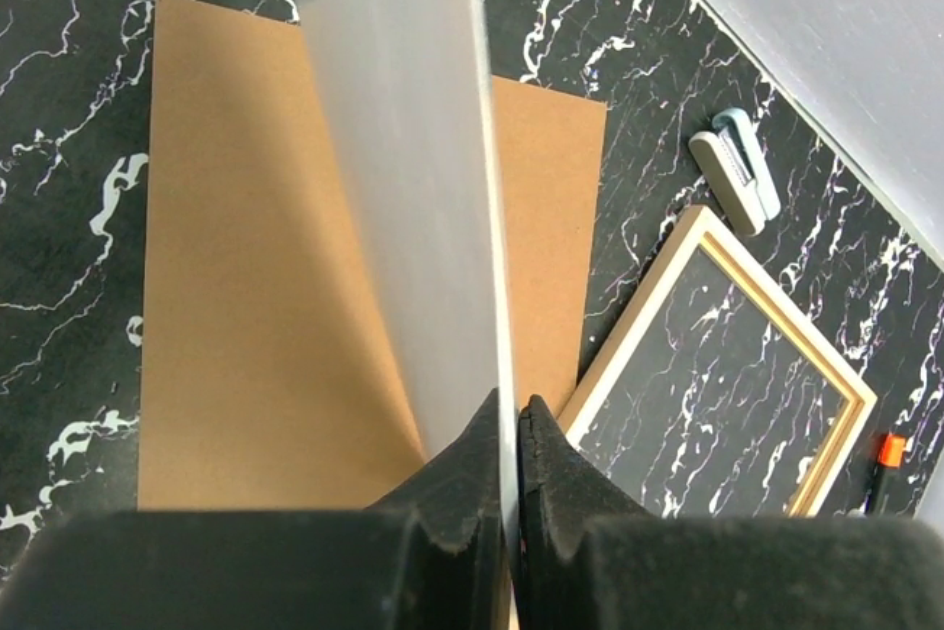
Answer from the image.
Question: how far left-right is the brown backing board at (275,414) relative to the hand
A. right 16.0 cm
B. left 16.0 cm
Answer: B. left 16.0 cm

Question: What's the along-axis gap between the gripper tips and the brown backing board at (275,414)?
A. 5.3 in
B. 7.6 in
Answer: A. 5.3 in

